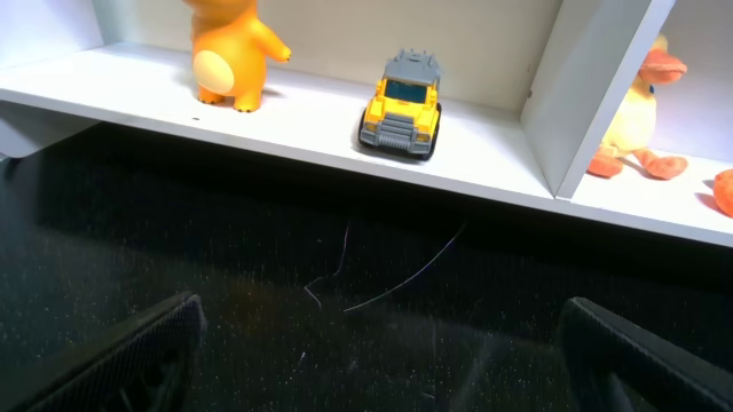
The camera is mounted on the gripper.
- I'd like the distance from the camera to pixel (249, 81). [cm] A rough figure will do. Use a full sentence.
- Seen from the camera, pixel (249, 81) lies at a depth of 33 cm.
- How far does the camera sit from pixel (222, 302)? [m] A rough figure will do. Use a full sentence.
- The range from the camera to pixel (222, 302) is 0.28 m.
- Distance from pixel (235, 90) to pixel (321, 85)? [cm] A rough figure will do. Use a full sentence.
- Pixel (321, 85) and pixel (235, 90) sit about 13 cm from each other.
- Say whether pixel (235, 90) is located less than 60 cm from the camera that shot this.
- Yes.
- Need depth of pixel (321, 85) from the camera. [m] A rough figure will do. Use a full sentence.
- From where the picture was taken, pixel (321, 85) is about 0.43 m away.
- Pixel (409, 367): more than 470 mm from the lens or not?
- No.
